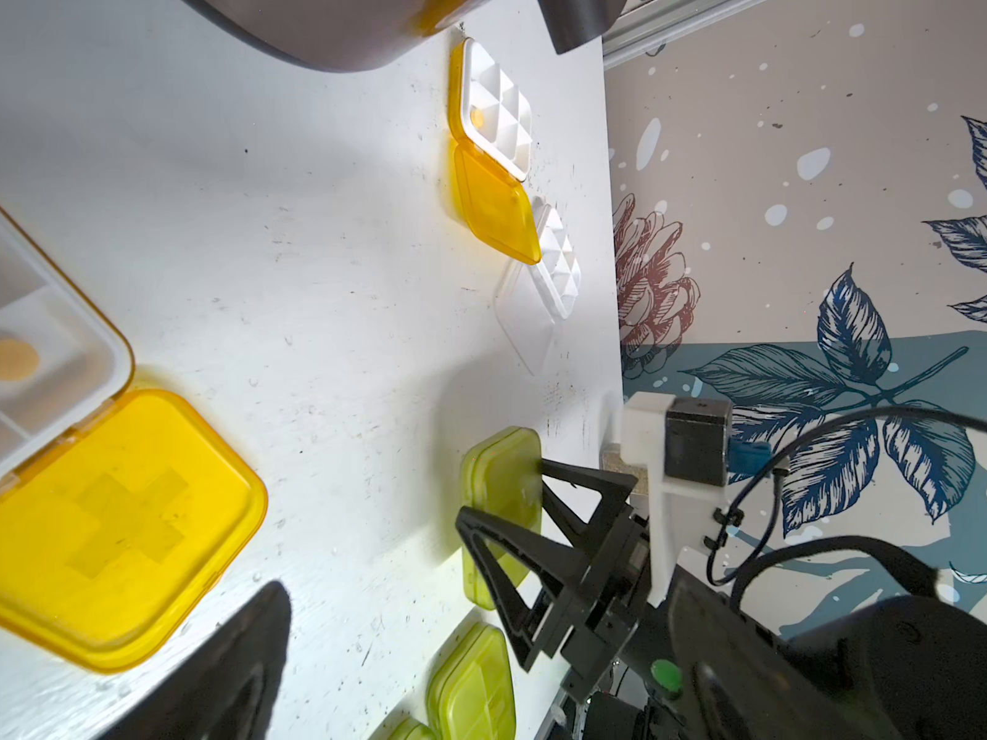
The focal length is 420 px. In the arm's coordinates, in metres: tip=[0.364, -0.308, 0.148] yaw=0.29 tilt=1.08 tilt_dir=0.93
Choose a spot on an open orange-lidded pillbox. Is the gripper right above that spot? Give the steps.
Open orange-lidded pillbox: at (101, 524)
Where the gripper would land: (211, 513)
Gap right in the picture ≈ -0.034 m
Gap up in the picture ≈ 0.003 m
Picture right, in the arm's axes = (cos(yaw), sin(yaw)) = (cos(0.29), sin(0.29)) = (0.958, 0.286)
Picture up, in the arm's axes = (-sin(yaw), cos(yaw)) = (-0.286, 0.958)
Move = gap right * picture right + gap up * picture up = -0.034 * (0.958, 0.286) + 0.003 * (-0.286, 0.958) = (-0.033, -0.007) m
New position = tip + move = (0.364, -0.308) + (-0.033, -0.007) = (0.331, -0.315) m
Length of the move = sqrt((-0.033)^2 + (-0.007)^2) = 0.034 m
Lined up (within 0.02 m)? 0.034 >= 0.02, so no
